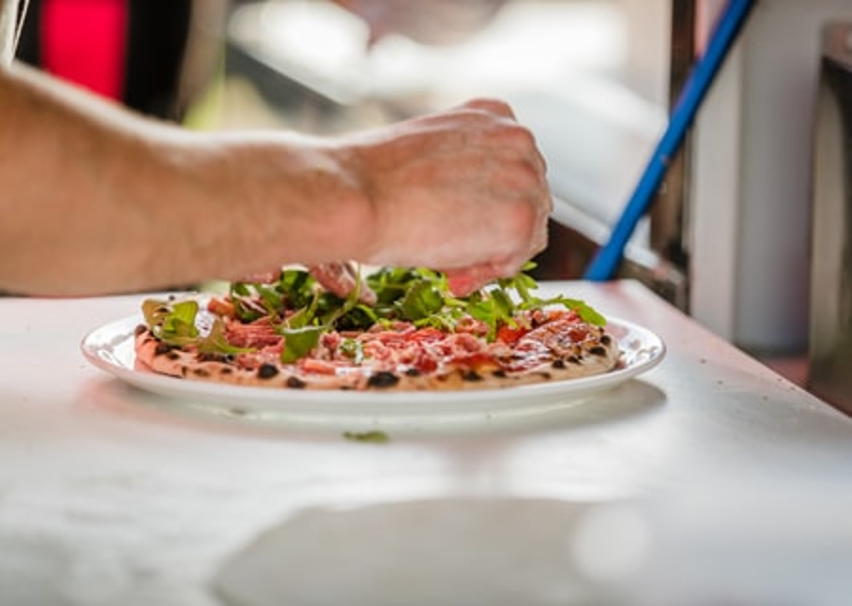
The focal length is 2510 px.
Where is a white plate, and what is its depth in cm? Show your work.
Location: (366, 406)
Edge pixels: (82, 349), (644, 372)
Span in the image = √((644 - 82)² + (372 - 349)²) = 562 px
Actual span ≈ 28.7 cm
Distance = focal length × actual span / span in the image = 2510 × 28.7 / 562 = 128.2 cm
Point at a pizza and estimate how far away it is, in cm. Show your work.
Location: (373, 336)
Edge pixels: (135, 336), (616, 339)
Span in the image = √((616 - 135)² + (339 - 336)²) = 481 px
Actual span ≈ 26.7 cm
Distance = focal length × actual span / span in the image = 2510 × 26.7 / 481 = 139.3 cm
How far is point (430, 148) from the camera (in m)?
1.22
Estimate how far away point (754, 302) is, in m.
1.74
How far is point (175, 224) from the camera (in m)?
1.14
